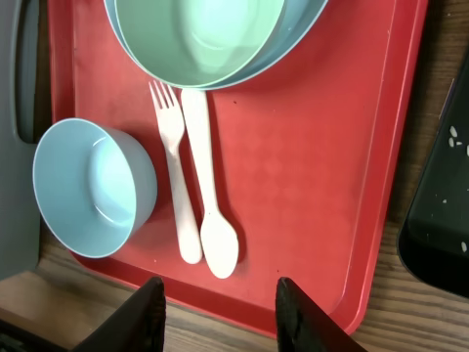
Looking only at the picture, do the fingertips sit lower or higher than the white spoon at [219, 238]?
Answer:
lower
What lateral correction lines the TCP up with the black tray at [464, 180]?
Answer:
14.9 centimeters right
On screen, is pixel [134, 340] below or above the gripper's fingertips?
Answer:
below
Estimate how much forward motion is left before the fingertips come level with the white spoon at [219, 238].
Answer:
~14.4 centimeters
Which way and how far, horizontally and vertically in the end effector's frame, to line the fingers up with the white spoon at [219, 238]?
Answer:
0.1 centimeters left, then 8.4 centimeters down
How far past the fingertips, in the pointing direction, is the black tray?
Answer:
~10.2 centimeters
